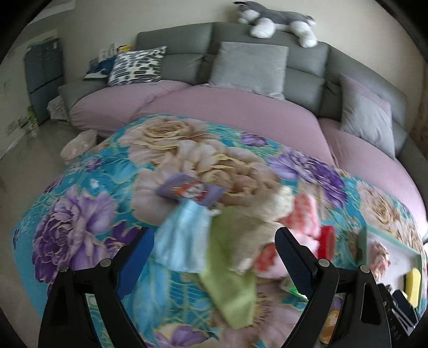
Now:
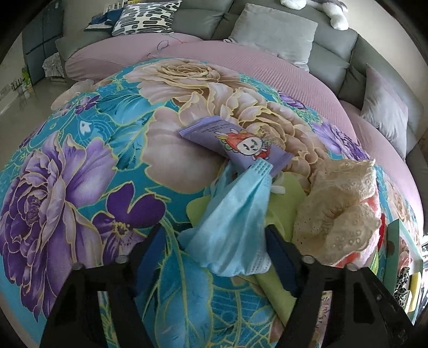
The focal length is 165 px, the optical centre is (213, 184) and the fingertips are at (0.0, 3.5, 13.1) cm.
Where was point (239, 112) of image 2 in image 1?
[200, 164]
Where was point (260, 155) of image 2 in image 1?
[200, 196]
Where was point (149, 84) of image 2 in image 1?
[135, 149]
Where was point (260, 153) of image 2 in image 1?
[202, 194]
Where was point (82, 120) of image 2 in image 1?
[92, 178]
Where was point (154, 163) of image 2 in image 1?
[138, 208]
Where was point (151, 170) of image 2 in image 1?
[136, 212]
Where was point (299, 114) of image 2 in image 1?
[256, 152]
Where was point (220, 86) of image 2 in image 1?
[187, 143]
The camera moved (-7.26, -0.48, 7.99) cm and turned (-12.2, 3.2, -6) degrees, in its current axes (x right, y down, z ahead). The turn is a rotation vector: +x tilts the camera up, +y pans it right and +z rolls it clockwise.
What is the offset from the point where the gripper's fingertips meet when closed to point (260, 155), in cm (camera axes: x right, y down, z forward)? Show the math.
In image 1: (200, 196)
Lens distortion: small
Corrected for the turn = (200, 196) rotated by (12.2, -3.2, 6) degrees = (191, 159)
Disparity in x = 191 - 260 = -69 px
Pixels from centre = 191 - 213 = -22 px
Depth = (focal length · move right - pixels from centre · move ahead) / disparity = (165 · (-7.26) - (-22) · 7.99) / (-69) = (-1197.9 - (-175.78)) / (-69) = -1022.12 / (-69) = 14.8 cm
Right of the camera ≈ 4.5 cm
Down from the camera ≈ -2.7 cm
Offset = (right, down, depth) - fingertips = (4.5, -2.7, 14.8) - (0.0, 3.5, 13.1) = (4.5, -6.2, 1.7) cm
Between the fingers? no
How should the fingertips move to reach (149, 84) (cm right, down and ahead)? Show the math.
In image 1: (135, 149)
Lens distortion: too large to triangulate
Depth by eye ≈ 20.7 cm
Right of the camera ≈ -9.9 cm
Down from the camera ≈ -15.4 cm
Offset = (right, down, depth) - fingertips = (-9.9, -15.4, 20.7) - (0.0, 3.5, 13.1) = (-9.9, -18.9, 7.6) cm
Between the fingers? no
